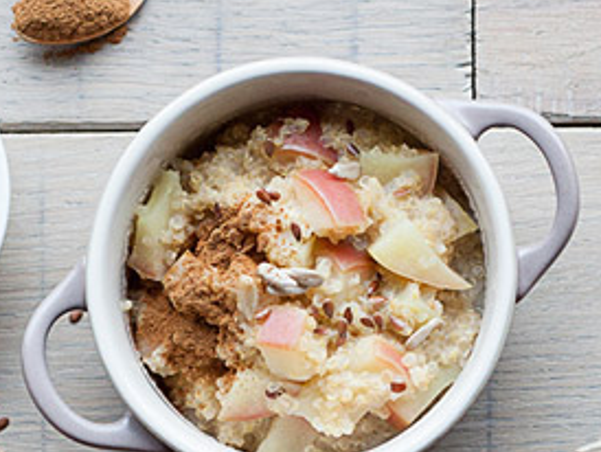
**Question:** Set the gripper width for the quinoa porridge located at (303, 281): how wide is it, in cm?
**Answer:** 8.5 cm

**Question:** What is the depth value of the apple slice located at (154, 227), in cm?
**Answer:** 51.0 cm

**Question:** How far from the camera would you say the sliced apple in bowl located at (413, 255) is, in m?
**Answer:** 0.498 m

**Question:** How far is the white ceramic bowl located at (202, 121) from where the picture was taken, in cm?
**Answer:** 51.3 cm

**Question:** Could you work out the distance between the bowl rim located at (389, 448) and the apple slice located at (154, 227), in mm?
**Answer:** 80 mm

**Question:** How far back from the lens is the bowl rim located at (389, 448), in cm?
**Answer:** 49.6 cm

